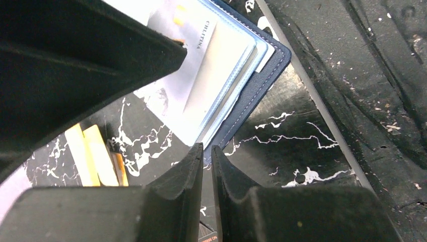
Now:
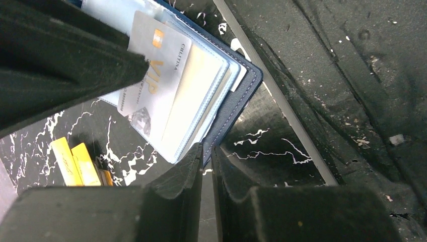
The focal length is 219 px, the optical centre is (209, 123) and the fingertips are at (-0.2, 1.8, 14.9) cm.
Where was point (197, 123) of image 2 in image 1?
[218, 104]
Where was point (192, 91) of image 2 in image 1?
[215, 71]
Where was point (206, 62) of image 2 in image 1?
[232, 40]
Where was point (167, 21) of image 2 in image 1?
out of view
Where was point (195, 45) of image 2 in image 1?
[220, 22]
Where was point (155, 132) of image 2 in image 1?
[172, 115]
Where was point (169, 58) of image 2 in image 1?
[192, 36]
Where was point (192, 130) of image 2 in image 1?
[212, 112]
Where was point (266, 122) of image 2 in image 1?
[292, 105]
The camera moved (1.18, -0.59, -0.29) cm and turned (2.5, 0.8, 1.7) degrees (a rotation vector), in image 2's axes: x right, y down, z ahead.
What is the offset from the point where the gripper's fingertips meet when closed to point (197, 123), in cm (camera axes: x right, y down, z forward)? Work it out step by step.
Match in image 1: (218, 104)
Lens distortion: small
Corrected for the turn = (218, 104) rotated by (-2.5, -0.8, -1.7) degrees = (214, 113)
Parallax in x = 214 - 197 = 17 px
Pixels from centre = 214 - 209 = 5 px
Depth = (focal length * move right - pixels from centre * move ahead) / parallax = (219 * 1.18 - 5 * (-0.29)) / 17 = (258.42 - (-1.45)) / 17 = 259.87 / 17 = 15.3 cm
Right of the camera = (x - centre x) * depth / focal length = (197 - 209) * 15.3 / 219 = -0.8 cm
Down from the camera = (y - centre y) * depth / focal length = (123 - 123) * 15.3 / 219 = 0.0 cm
Offset = (right, down, depth) - fingertips = (-0.8, 0.0, 15.3) - (-0.2, 1.8, 14.9) = (-0.6, -1.8, 0.4) cm
Would the fingertips close on that exact spot? no
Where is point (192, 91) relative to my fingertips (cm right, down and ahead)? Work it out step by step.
Match in image 1: (215, 71)
Lens distortion: small
Corrected for the turn = (215, 71) rotated by (-2.5, -0.8, -1.7) degrees = (211, 81)
Parallax in x = 211 - 192 = 19 px
Pixels from centre = 211 - 209 = 2 px
Depth = (focal length * move right - pixels from centre * move ahead) / parallax = (219 * 1.18 - 2 * (-0.29)) / 19 = (258.42 - (-0.58)) / 19 = 259 / 19 = 13.6 cm
Right of the camera = (x - centre x) * depth / focal length = (192 - 209) * 13.6 / 219 = -1.1 cm
Down from the camera = (y - centre y) * depth / focal length = (91 - 123) * 13.6 / 219 = -2.0 cm
Offset = (right, down, depth) - fingertips = (-1.1, -2.0, 13.6) - (-0.2, 1.8, 14.9) = (-0.9, -3.8, -1.3) cm
Would the fingertips close on that exact spot? no
